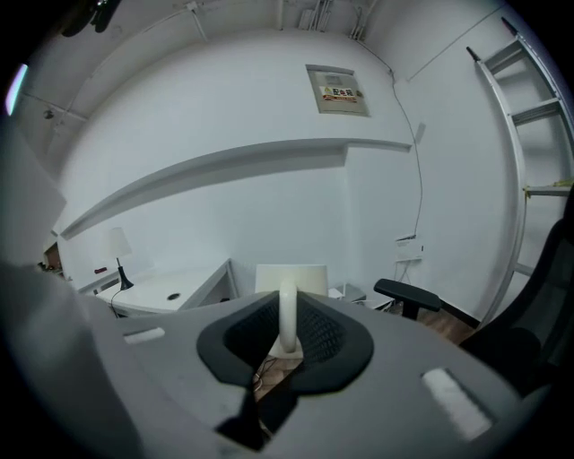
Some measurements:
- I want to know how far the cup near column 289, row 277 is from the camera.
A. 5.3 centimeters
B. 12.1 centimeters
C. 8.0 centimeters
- B.
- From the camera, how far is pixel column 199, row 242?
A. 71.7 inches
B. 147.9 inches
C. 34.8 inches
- C.
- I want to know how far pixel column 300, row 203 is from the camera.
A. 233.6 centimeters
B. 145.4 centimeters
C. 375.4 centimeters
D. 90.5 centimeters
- D.
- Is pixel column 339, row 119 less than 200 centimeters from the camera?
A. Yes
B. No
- A.
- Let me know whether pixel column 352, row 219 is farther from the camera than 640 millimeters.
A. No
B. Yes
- B.
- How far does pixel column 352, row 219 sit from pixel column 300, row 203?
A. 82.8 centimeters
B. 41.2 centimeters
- B.
